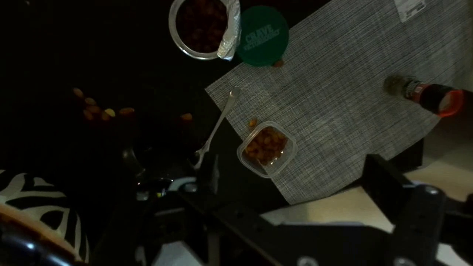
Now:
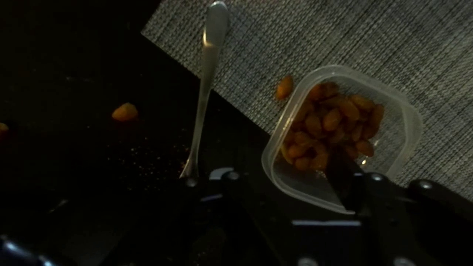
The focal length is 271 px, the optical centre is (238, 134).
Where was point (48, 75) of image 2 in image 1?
[160, 94]
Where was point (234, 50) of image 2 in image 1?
[238, 103]
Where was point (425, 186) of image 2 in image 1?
on the gripper
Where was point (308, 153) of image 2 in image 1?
[255, 150]
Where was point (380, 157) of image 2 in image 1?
[282, 158]
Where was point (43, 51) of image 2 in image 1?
[162, 85]
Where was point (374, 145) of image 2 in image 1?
[281, 153]
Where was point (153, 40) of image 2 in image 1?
[208, 92]
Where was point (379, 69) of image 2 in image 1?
[289, 124]
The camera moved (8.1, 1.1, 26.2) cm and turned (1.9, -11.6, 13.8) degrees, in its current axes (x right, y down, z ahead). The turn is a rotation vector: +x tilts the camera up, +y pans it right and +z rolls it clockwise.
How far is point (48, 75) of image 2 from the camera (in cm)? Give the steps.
Match in image 1: (160, 94)
Lens distortion: small
Corrected for the turn = (160, 94) rotated by (-1.9, 11.6, -13.8) degrees = (211, 117)
Disparity in x = 211 - 48 = 163 px
Pixels from centre = 211 - 238 = -27 px
Depth = (focal length × move right - pixels from centre × move ahead) / disparity = (271 × 8.1 - (-27) × 26.2) / 163 = (2195.1 - (-707.4)) / 163 = 2902.5 / 163 = 17.8 cm
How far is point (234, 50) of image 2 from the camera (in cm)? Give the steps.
Match in image 1: (238, 103)
Lens distortion: small
Corrected for the turn = (238, 103) rotated by (-1.9, 11.6, -13.8) degrees = (286, 106)
Disparity in y = 106 - 50 = 56 px
Pixels from centre = 106 - 134 = -28 px
Depth = (focal length × move down - pixels from centre × move ahead) / disparity = (271 × 1.1 - (-28) × 26.2) / 56 = (298.1 - (-733.6)) / 56 = 1031.7 / 56 = 18.4 cm
